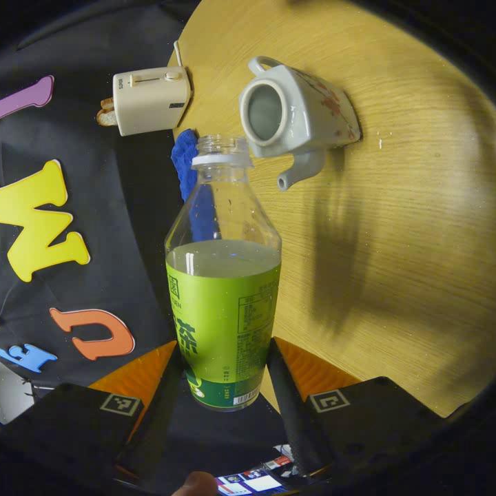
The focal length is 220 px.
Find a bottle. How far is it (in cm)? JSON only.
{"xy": [223, 245], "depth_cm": 9.1}
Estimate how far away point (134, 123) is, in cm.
36.1
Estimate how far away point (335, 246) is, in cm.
18.8
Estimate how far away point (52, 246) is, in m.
0.49
